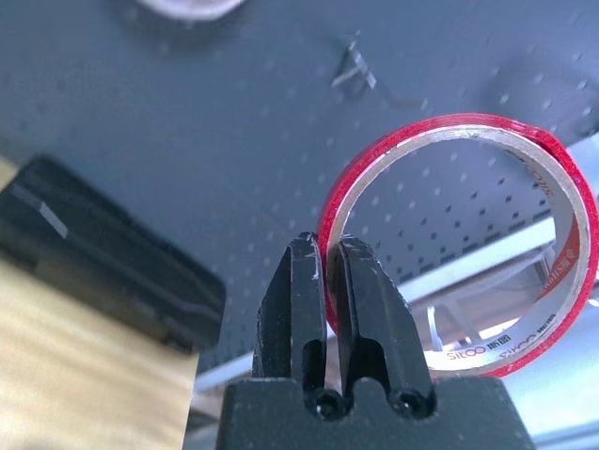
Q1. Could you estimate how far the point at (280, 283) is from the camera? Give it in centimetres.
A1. I'd say 9.7 cm.

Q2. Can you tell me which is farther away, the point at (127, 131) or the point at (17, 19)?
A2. The point at (127, 131).

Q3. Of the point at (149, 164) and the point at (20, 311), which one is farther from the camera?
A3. The point at (149, 164) is deeper.

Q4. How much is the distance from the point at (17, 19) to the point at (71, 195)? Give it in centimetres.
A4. roughly 11.6 cm

